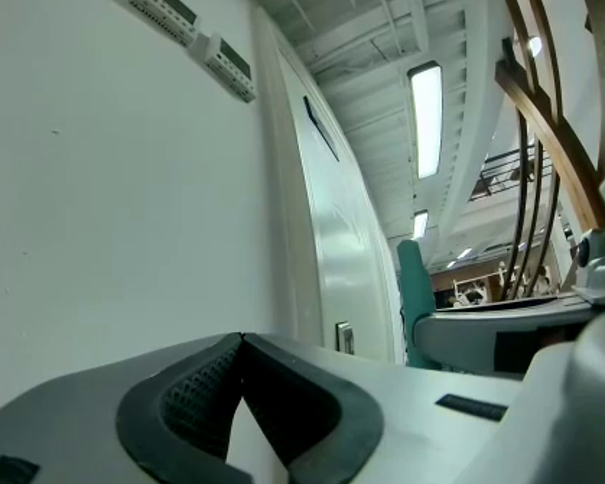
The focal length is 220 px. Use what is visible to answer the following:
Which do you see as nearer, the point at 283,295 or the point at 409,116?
the point at 283,295

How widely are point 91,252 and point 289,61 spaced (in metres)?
0.955

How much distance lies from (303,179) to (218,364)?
0.258 meters

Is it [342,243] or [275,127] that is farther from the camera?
[342,243]

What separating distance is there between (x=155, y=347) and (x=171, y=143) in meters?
0.142

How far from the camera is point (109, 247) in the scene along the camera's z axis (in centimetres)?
8.2

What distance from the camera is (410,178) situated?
2.790m

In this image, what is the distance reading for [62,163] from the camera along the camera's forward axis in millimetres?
62

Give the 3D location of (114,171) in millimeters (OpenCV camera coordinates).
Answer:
(-105, -41, 90)

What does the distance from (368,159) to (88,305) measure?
102.04 inches

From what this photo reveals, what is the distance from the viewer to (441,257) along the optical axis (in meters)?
5.582

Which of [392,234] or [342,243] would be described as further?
[392,234]

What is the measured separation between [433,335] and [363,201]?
51.00 inches

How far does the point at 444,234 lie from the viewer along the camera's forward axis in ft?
15.459

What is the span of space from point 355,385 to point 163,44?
29.5 cm

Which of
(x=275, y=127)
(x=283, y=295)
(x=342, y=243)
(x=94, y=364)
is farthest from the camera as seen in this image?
(x=342, y=243)

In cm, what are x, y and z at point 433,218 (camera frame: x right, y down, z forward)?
(255.3, -41.2, 414.8)

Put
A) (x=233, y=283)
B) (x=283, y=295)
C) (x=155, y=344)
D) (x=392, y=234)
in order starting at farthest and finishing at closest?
(x=392, y=234) > (x=283, y=295) > (x=233, y=283) > (x=155, y=344)

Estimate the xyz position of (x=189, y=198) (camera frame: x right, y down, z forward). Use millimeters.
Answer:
(-81, -32, 142)

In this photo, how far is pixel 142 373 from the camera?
0.182 ft

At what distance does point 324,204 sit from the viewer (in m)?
0.495

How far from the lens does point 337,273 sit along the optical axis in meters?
0.466

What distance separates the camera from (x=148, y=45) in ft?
0.394
